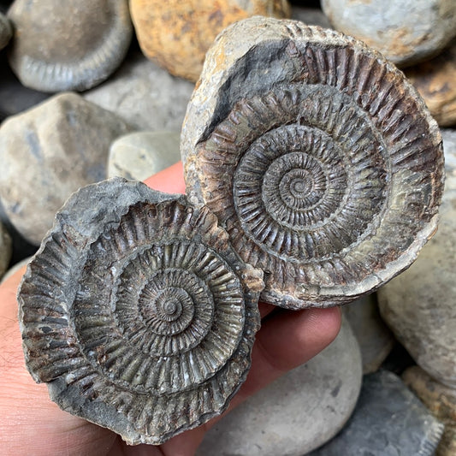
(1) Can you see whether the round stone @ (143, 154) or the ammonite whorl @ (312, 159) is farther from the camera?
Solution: the round stone
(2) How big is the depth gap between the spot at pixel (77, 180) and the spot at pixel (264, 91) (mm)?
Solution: approx. 86 millimetres
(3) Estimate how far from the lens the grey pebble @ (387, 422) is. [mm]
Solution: approx. 291 millimetres
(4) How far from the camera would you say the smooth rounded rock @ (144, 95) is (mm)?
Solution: approx. 333 millimetres
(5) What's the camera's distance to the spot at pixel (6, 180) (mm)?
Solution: approx. 307 millimetres
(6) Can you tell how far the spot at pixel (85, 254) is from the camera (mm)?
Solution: approx. 205 millimetres
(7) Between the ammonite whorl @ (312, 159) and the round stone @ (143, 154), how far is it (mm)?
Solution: approx. 85 millimetres
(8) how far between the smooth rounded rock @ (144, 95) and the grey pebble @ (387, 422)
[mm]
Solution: approx. 175 millimetres
